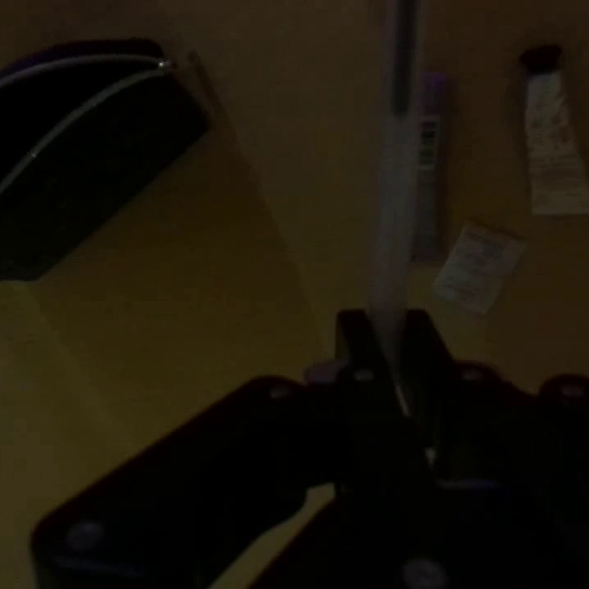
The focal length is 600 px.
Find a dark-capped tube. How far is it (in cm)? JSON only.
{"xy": [559, 155], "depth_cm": 28.3}
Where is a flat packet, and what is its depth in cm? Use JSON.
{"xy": [478, 267], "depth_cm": 31.7}
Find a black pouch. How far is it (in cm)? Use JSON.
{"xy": [105, 175], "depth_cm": 28.4}
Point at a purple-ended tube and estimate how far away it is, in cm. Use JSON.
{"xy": [427, 191], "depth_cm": 29.7}
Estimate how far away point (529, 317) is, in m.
0.323
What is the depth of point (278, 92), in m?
0.308
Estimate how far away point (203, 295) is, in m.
0.375
